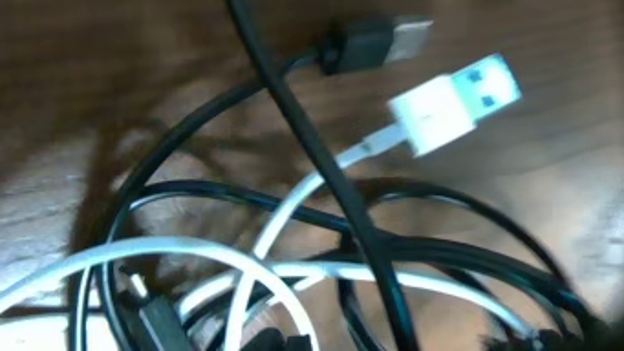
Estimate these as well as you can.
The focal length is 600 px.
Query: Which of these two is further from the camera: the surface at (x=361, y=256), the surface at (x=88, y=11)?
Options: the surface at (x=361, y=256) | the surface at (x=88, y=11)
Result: the surface at (x=361, y=256)
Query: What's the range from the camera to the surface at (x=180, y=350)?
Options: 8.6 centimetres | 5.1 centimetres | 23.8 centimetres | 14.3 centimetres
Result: 14.3 centimetres
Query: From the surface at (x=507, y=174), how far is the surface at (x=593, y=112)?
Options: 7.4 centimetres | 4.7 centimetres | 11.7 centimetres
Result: 4.7 centimetres
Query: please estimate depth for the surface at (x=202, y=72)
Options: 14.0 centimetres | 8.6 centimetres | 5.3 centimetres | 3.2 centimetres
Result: 14.0 centimetres
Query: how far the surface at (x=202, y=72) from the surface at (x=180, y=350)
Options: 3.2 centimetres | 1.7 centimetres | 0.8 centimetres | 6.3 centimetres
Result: 6.3 centimetres
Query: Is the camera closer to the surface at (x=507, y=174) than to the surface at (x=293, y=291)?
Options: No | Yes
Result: No
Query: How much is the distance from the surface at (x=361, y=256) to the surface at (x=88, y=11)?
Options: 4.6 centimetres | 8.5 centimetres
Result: 8.5 centimetres
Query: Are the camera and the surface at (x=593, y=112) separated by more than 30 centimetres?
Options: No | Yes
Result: No
